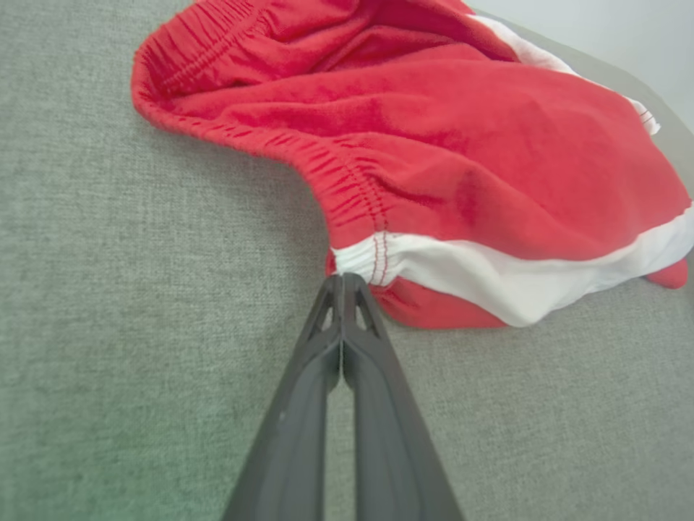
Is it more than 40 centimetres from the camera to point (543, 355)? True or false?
false

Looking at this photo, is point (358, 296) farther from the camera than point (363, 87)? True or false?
false

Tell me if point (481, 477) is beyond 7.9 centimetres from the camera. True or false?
true

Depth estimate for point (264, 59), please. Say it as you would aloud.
fourteen centimetres

